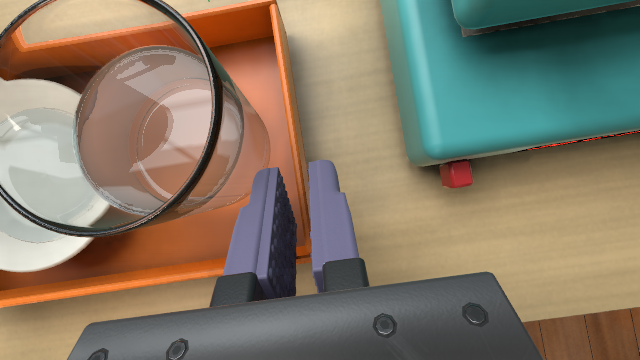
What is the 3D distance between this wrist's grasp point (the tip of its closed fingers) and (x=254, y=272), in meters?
0.055

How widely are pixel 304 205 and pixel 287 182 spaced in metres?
0.036

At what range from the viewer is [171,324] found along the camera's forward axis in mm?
65

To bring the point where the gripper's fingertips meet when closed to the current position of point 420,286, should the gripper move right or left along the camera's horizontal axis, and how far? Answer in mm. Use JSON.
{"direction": "right", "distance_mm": 30}

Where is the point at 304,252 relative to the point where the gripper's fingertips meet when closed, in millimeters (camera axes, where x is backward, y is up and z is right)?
(-21, -31, 0)

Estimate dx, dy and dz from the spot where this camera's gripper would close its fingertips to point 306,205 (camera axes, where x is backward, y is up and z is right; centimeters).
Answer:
(-1.5, -0.5, 0.1)

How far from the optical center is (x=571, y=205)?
17.1cm

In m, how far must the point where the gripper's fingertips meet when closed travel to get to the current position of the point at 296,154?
0.026

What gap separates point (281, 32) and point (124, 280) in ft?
0.511

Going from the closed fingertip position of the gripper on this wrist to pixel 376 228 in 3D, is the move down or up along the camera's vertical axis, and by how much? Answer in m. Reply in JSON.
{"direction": "down", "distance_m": 0.022}

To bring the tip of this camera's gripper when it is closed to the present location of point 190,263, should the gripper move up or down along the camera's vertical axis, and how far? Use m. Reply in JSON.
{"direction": "down", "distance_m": 0.043}

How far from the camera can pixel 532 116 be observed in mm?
131

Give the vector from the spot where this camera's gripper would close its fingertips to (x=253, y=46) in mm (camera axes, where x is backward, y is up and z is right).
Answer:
(-52, 92, -34)

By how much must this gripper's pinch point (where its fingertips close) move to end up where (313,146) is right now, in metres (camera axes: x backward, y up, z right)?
(-0.051, 0.029, 0.004)

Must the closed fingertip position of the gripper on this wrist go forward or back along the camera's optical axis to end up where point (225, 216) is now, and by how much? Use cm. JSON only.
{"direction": "forward", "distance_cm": 4.8}

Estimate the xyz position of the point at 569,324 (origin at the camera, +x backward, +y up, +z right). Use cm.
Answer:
(-87.9, -44.1, 76.1)

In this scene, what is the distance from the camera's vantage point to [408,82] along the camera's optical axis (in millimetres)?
145

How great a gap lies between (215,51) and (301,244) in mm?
133

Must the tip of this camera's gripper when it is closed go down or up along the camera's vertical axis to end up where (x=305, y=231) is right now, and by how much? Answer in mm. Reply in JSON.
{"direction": "down", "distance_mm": 18}

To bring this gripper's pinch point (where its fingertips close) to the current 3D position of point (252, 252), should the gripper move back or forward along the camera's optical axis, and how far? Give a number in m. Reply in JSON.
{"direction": "back", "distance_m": 0.046}
